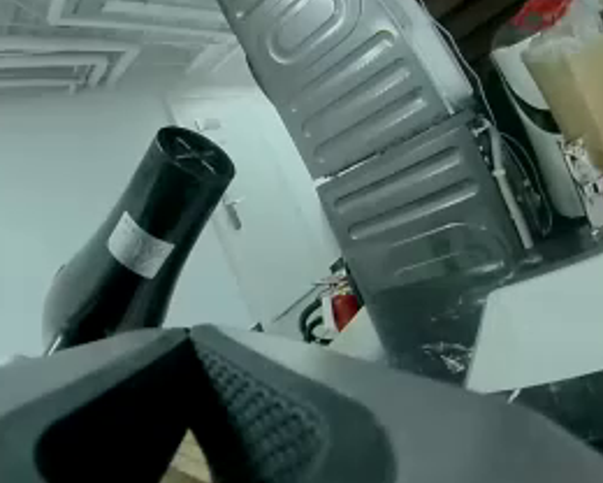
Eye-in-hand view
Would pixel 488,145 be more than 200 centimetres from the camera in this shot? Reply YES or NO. NO
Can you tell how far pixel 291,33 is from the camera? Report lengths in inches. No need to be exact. about 40 inches
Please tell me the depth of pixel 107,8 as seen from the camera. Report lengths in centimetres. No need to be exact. about 154 centimetres
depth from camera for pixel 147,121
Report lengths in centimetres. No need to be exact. about 253 centimetres
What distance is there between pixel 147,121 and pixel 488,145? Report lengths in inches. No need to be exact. about 97 inches
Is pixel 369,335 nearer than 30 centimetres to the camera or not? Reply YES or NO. NO
